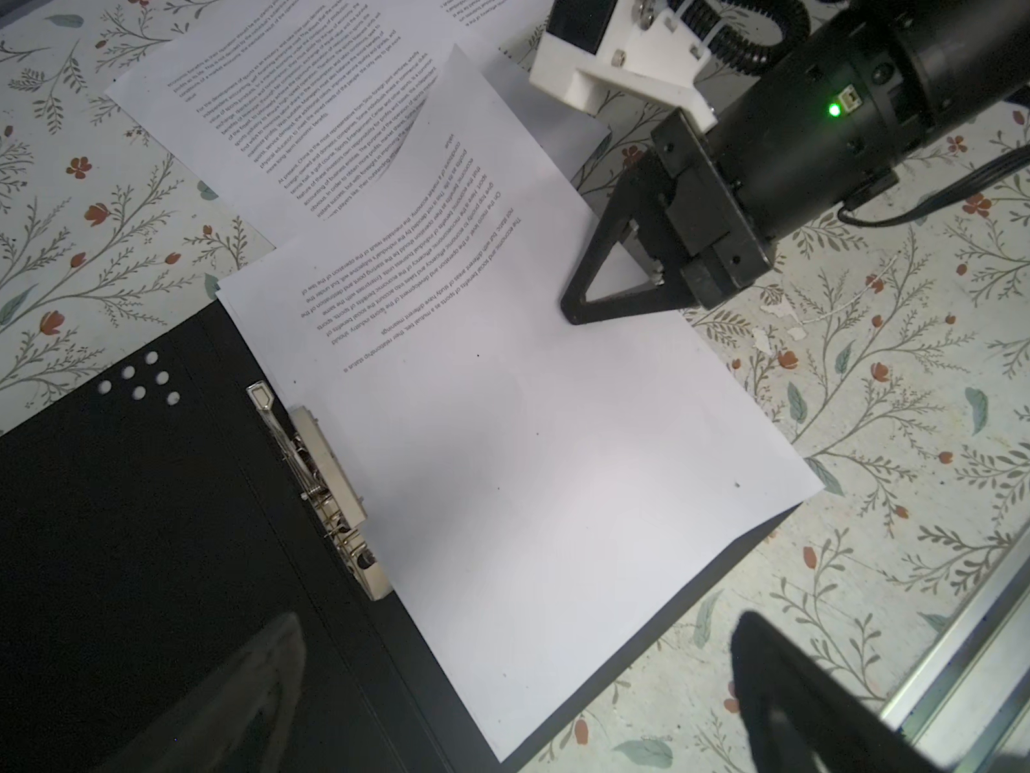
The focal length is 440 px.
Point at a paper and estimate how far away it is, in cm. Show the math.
Pixel: (560, 460)
Edge pixels: (327, 222), (654, 613)
Span in the image = √((654 - 327)² + (613 - 222)²) = 510 px
Actual span ≈ 30.0 cm
Distance = focal length · actual span / span in the image = 440 · 30.0 / 510 = 25.9 cm
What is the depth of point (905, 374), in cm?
27.1
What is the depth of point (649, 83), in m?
0.185
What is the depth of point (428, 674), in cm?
22.7
